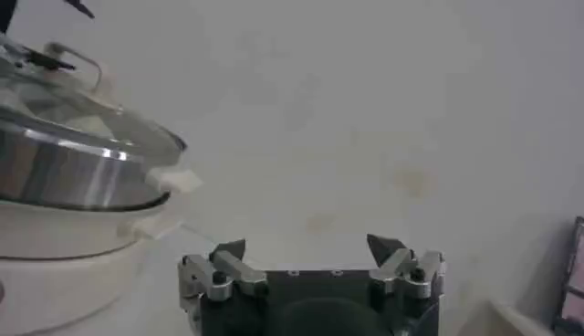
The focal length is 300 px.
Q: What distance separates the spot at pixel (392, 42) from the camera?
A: around 63.8 cm
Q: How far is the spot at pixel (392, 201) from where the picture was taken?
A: around 67.6 cm
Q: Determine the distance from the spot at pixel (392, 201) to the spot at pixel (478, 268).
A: around 25.8 cm
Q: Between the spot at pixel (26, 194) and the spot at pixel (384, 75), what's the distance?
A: around 61.8 cm
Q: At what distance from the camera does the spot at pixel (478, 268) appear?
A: around 69.0 cm
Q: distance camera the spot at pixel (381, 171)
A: around 66.9 cm
